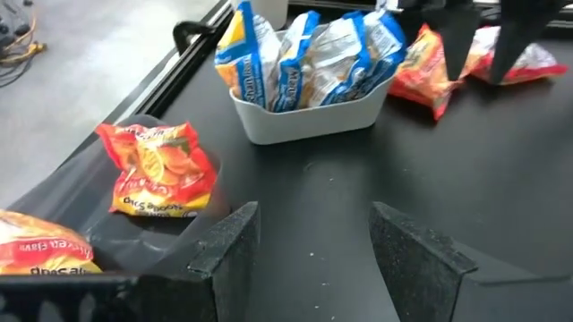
Input: How far must you still advance to be level with the grey bin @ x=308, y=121?
A. 25.1 cm
B. 54.4 cm
C. 80.1 cm
D. 37.0 cm
Output: A
